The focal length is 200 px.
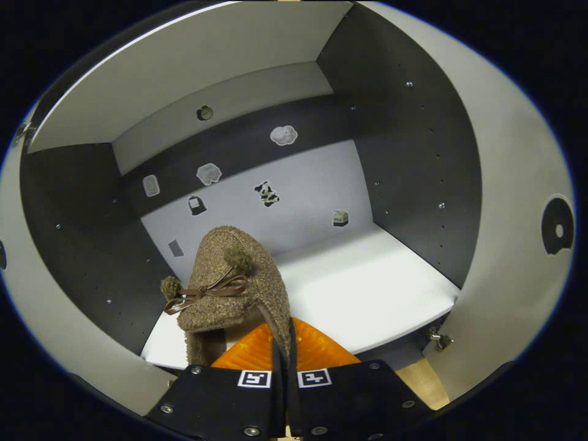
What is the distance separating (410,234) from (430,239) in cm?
6.0

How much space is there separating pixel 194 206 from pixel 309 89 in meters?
0.358

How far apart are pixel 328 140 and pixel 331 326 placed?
36.1 cm

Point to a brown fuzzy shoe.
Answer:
(230, 285)

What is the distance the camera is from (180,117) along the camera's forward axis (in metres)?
0.289

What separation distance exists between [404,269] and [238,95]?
1.502 feet

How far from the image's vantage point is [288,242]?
1.377ft

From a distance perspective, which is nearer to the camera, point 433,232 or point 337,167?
point 433,232

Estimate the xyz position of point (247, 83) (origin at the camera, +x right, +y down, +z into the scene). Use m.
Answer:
(-0.085, -0.307, 0.286)

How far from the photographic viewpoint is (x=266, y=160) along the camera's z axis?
0.351 m

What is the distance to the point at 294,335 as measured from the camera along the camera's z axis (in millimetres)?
107

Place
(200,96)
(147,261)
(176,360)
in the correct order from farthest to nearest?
(147,261) > (200,96) > (176,360)

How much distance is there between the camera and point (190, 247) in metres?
0.389

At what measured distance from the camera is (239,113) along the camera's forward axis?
30.9 cm

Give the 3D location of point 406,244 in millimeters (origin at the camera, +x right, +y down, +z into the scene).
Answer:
(200, 47, 304)

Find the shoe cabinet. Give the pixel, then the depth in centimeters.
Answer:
[420,158], 19.0 centimeters

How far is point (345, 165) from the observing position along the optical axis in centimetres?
37.5

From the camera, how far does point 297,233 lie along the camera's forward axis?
0.415 metres
